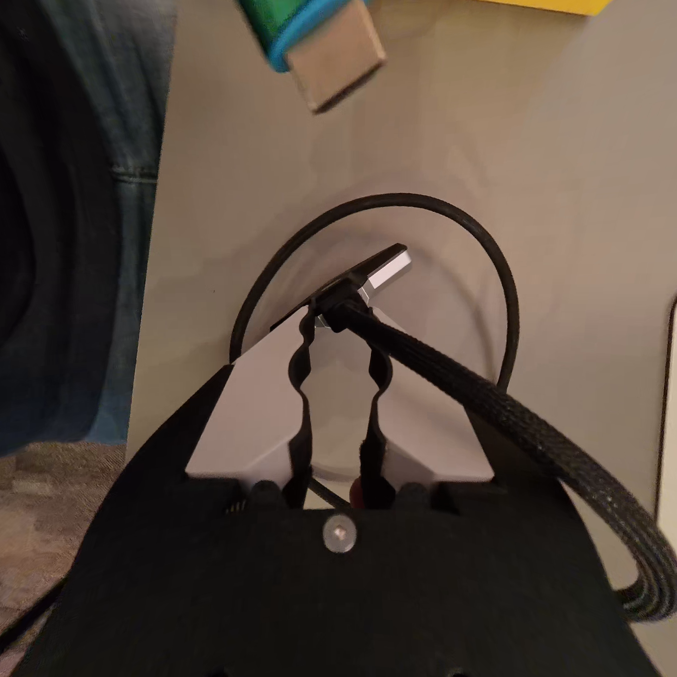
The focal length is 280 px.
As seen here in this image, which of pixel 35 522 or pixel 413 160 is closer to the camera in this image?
pixel 413 160

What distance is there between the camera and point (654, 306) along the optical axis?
0.22 metres

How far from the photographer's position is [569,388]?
0.22m

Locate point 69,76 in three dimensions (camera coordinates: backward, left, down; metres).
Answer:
(-0.211, 0.200, -0.194)

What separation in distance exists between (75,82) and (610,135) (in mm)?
410

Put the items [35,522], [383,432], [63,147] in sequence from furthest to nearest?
[35,522], [63,147], [383,432]

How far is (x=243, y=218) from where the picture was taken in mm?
213

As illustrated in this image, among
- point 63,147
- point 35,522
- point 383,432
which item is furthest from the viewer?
point 35,522

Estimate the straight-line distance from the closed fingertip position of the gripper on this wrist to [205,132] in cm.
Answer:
18.0

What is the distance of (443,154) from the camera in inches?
8.55

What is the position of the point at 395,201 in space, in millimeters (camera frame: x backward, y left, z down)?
(-203, -41, -97)

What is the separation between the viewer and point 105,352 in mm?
238

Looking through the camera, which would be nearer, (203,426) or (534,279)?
(203,426)

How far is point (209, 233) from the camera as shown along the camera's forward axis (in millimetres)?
212

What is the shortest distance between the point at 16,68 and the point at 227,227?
0.538ft

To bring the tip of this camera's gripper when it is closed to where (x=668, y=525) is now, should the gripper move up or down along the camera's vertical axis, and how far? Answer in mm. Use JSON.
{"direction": "down", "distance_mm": 161}

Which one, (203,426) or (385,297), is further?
(385,297)

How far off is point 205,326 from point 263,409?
15.9cm

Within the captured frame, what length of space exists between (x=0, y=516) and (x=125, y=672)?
1.43 meters

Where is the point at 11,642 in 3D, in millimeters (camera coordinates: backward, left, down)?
(-449, 517, 482)

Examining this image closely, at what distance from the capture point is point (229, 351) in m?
0.21

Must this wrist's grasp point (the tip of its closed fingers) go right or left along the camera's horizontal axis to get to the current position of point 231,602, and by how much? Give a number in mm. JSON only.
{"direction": "left", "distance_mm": 16}

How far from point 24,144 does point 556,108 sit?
15.02 inches

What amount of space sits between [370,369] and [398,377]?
24 millimetres

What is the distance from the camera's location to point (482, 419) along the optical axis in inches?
2.98

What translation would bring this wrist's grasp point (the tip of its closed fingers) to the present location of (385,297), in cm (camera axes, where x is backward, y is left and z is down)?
(-6.4, -3.5, -1.6)

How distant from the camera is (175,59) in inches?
8.24
